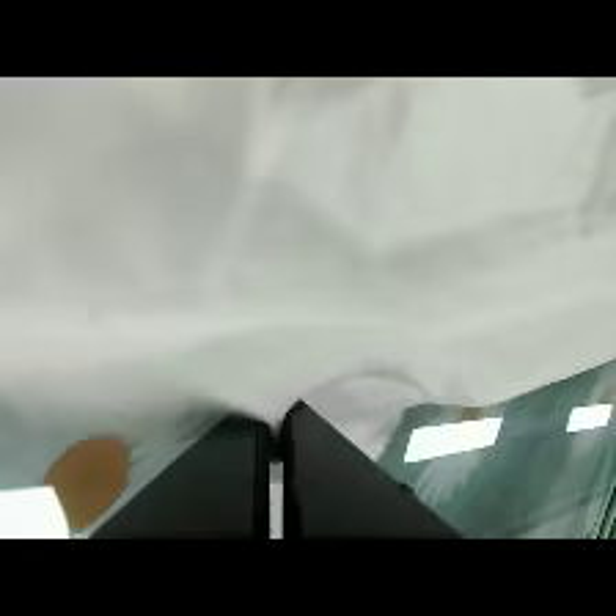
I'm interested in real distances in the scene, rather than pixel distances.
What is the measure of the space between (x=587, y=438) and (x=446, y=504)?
27.8 centimetres

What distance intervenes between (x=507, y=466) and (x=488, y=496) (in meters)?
0.032

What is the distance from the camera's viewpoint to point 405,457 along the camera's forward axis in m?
0.442

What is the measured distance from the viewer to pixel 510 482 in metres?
0.590

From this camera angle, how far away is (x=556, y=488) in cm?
68.9

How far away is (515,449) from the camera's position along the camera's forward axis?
0.575m

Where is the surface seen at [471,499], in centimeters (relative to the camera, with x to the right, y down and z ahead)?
(15.1, 14.8, 54.1)

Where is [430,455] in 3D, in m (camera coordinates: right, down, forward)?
(0.101, 0.096, 0.465)

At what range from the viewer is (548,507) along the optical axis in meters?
0.690

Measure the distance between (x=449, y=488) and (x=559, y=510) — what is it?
0.285m

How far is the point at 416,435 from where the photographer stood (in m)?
0.442

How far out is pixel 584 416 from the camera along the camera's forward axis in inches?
26.60

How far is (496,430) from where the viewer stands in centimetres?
53.1

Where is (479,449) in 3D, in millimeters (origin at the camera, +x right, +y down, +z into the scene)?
(152, 104, 522)

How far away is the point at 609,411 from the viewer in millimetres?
729
